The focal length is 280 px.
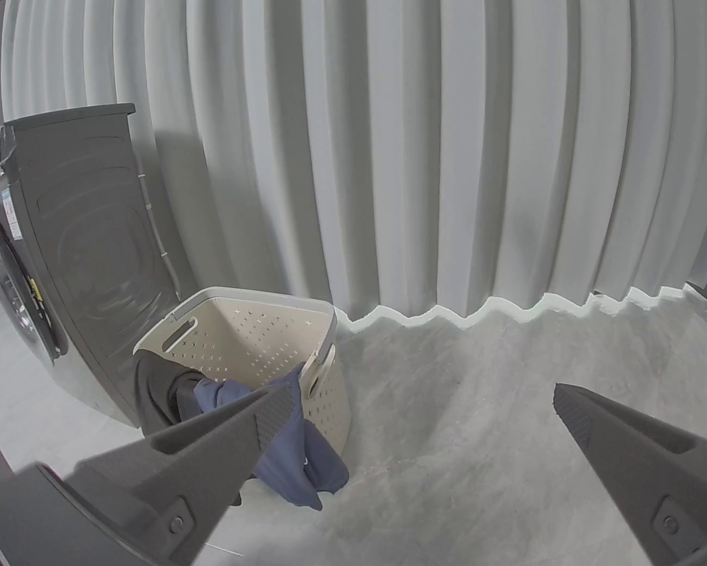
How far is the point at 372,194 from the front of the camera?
84.8 centimetres

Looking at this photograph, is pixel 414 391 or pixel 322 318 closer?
pixel 322 318

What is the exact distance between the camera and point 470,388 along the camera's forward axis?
2.372ft

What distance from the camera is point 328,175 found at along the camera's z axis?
2.568 ft

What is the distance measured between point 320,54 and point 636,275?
4.485 ft

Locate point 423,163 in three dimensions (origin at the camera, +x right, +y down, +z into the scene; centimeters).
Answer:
(18.7, -33.4, 72.9)

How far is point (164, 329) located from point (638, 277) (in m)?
1.541

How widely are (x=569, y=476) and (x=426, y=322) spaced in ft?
2.150

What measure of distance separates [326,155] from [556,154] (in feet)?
2.160

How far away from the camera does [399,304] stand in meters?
0.996

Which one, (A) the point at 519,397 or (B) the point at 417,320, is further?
(B) the point at 417,320

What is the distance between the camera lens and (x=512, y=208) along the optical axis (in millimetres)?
778

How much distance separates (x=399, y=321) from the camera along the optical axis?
102.6 centimetres

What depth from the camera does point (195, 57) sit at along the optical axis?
642 millimetres

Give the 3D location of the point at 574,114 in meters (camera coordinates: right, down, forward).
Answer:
(0.619, -0.483, 0.561)

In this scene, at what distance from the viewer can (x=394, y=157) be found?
73.3 cm

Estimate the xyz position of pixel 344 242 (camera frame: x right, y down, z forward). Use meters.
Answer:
(-0.030, -0.122, 0.864)

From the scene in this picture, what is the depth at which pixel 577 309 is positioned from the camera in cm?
86.9

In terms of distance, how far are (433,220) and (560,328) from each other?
0.594m

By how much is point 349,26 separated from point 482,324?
40.11 inches

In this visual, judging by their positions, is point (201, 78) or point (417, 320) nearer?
point (201, 78)
